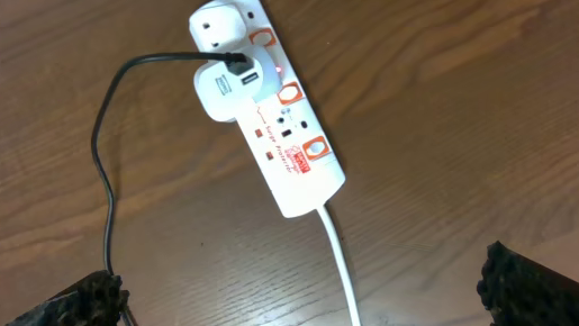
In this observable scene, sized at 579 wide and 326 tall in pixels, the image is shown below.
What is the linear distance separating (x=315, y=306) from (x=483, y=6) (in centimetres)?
32.1

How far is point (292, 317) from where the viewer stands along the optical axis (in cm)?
35.5

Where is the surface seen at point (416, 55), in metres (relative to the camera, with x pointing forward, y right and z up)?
(0.336, 0.117, 0.099)

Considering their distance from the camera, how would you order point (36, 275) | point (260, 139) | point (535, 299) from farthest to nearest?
point (36, 275)
point (260, 139)
point (535, 299)

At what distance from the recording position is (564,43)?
327 mm

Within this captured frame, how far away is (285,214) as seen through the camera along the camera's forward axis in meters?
0.326

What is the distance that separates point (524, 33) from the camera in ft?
1.081

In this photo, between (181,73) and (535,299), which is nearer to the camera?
(535,299)

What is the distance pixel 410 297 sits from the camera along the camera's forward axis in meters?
0.346

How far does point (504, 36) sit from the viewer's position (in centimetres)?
33.1

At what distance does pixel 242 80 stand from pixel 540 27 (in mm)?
274

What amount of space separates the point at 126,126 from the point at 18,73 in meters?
0.128

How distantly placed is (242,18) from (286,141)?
0.373ft

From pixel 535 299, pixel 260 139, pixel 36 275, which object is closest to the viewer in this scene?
pixel 535 299

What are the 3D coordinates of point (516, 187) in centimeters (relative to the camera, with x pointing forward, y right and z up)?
(33.4, 20.8, -2.2)

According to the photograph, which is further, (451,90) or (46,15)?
(46,15)

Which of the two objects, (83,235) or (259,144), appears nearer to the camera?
(259,144)

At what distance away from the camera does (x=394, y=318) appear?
0.348 m

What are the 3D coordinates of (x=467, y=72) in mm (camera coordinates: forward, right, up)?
(334, 163, 83)

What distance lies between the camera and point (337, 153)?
0.345 meters

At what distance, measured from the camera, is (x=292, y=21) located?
0.342 metres

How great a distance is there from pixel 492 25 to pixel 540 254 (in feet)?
0.704

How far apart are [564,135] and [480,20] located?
0.423 feet
